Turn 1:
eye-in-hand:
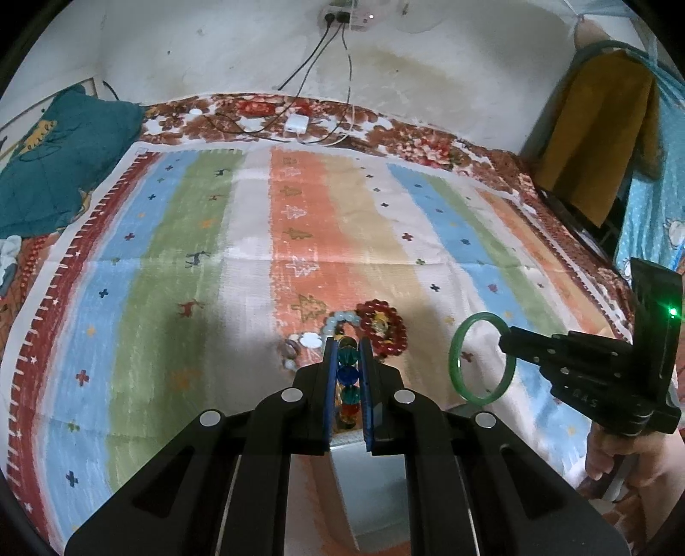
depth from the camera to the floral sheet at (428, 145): 86 cm.
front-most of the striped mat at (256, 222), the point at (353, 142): The striped mat at (256, 222).
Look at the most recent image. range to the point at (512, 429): 23 cm.
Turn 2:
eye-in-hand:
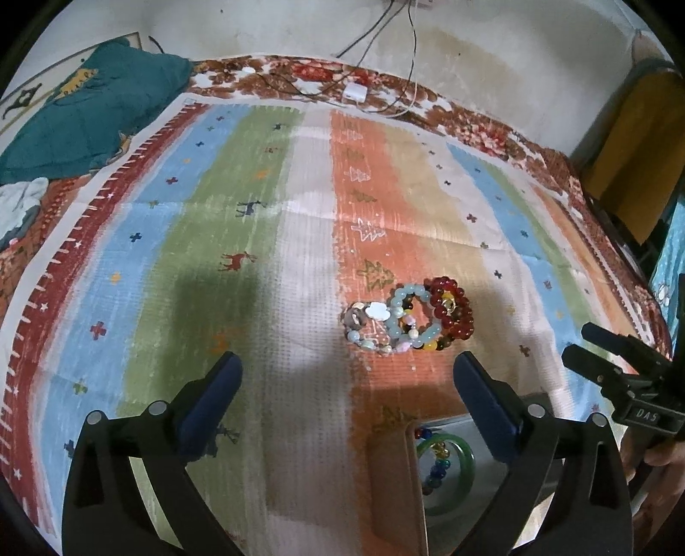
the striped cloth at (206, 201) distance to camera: 27 cm.
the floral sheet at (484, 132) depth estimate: 74 cm.
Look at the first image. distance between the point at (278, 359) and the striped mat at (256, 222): 23 cm.
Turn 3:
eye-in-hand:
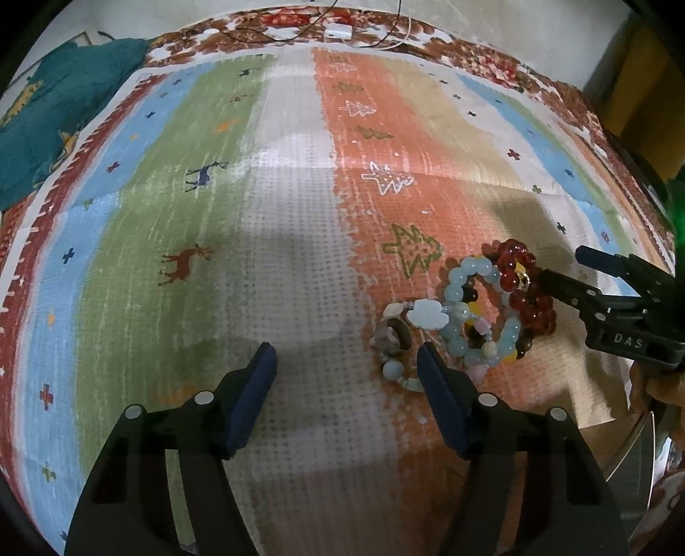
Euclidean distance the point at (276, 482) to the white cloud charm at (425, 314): 11 cm.
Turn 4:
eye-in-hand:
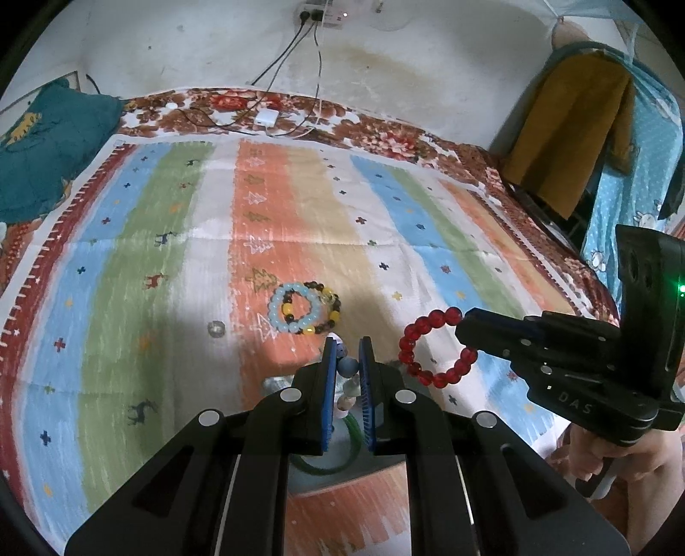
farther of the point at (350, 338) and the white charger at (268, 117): The white charger at (268, 117).
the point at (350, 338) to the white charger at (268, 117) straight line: 78 cm.
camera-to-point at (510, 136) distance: 114 cm.
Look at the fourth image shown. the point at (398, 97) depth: 91 cm.
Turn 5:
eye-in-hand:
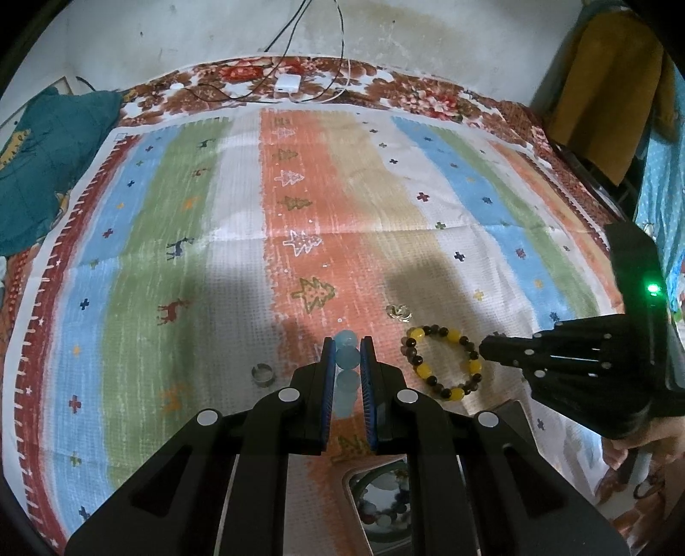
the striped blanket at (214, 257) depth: 25 cm.
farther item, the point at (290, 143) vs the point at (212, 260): The point at (290, 143).
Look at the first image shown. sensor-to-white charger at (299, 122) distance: 72 cm.
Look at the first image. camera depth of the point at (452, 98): 86 cm.
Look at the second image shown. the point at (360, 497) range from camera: 14 cm.
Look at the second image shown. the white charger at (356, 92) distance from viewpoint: 64 cm.
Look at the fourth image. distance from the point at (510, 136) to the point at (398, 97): 77 cm.
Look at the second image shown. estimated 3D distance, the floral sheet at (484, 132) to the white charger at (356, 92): 48 cm.
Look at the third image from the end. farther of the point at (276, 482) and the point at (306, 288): The point at (306, 288).
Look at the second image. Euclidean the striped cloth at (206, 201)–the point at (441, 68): 96 cm.
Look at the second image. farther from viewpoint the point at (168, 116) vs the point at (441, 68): The point at (441, 68).
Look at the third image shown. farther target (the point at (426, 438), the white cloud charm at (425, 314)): The white cloud charm at (425, 314).
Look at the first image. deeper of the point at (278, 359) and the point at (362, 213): The point at (362, 213).
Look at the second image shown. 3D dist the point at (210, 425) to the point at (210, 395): 1 cm.
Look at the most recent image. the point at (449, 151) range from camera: 51 cm.
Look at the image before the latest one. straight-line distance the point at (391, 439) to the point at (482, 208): 97 cm.
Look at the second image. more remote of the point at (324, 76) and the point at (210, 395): The point at (324, 76).
